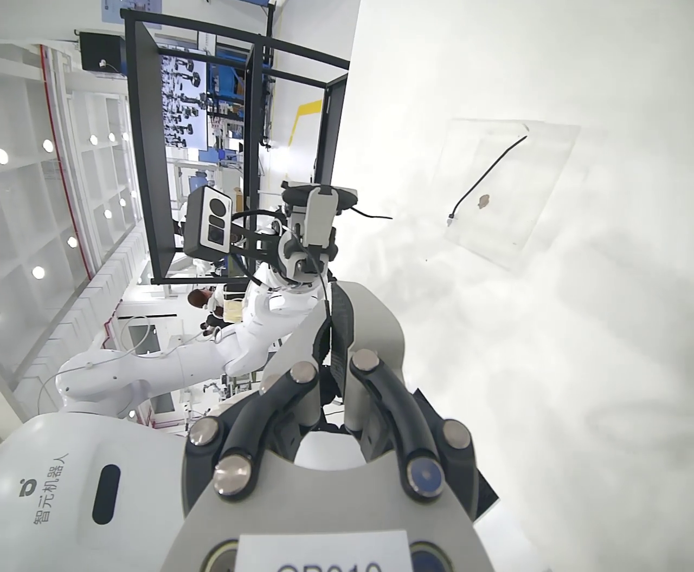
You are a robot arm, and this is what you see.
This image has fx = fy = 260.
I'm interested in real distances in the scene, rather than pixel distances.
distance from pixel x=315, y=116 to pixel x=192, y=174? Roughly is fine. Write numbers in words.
two hundred seventy-nine centimetres
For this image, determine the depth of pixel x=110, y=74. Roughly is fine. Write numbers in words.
three hundred twenty centimetres
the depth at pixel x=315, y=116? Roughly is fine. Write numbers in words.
two hundred twenty-nine centimetres
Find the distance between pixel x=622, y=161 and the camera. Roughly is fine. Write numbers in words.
sixteen centimetres
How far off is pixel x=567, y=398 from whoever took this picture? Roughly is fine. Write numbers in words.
nineteen centimetres
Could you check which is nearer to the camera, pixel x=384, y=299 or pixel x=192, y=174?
pixel x=384, y=299
